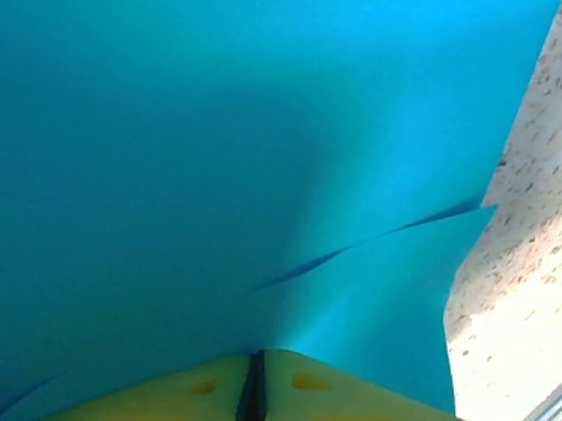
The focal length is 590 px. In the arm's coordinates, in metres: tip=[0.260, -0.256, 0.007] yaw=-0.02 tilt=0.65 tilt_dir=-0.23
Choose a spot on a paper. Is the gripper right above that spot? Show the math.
Paper: pixel (135, 106)
Going straight down, the gripper lands at: (245, 376)
Error right in the picture ≈ -0.013 m
Error up in the picture ≈ 0.053 m
Picture right, in the arm's axes = (cos(yaw), sin(yaw)) = (cos(-0.02), sin(-0.02)) = (1.000, -0.020)
Picture up, in the arm's axes = (-sin(yaw), cos(yaw)) = (0.020, 1.000)
Move = error right × picture right + error up × picture up = -0.013 × (1.000, -0.020) + 0.053 × (0.020, 1.000) = (-0.012, 0.053) m
Target = tip + move = (0.260, -0.256) + (-0.012, 0.053) = (0.248, -0.203) m
Length of the move = √((-0.012)² + 0.053²) = 0.054 m
Lined up (within 0.02 m)? 0.054 ≥ 0.02, so no
